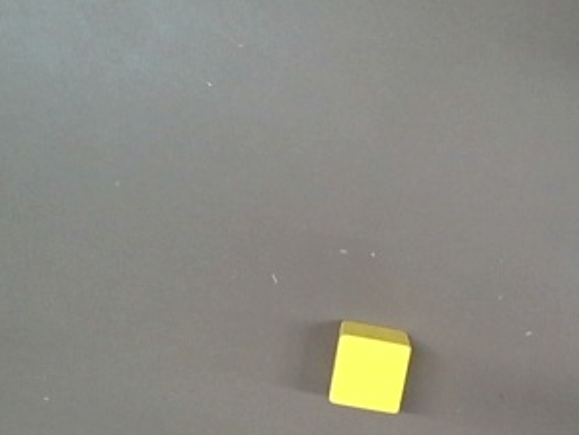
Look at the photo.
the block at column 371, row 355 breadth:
4.8 cm.
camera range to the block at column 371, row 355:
52.0 cm.
